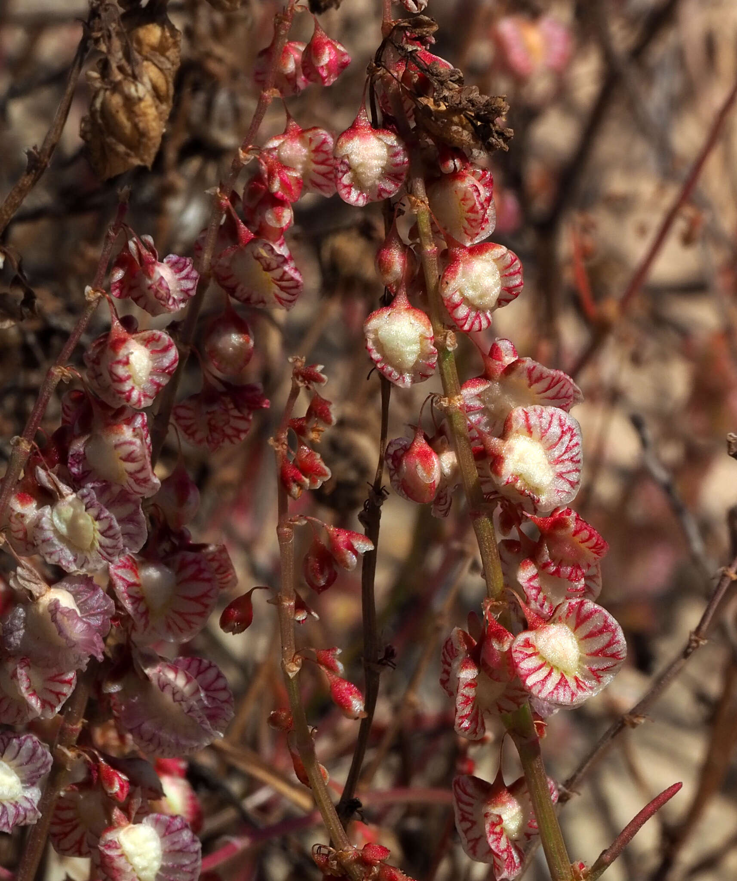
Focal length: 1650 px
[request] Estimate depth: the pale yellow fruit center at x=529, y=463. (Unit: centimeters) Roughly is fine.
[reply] 11 centimeters.
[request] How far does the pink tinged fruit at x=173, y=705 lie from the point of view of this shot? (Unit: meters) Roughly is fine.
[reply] 0.12 meters.
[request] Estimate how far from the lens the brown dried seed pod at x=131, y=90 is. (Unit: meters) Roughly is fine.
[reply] 0.12 meters.
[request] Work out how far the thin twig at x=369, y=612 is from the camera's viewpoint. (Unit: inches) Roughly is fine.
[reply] 5 inches.
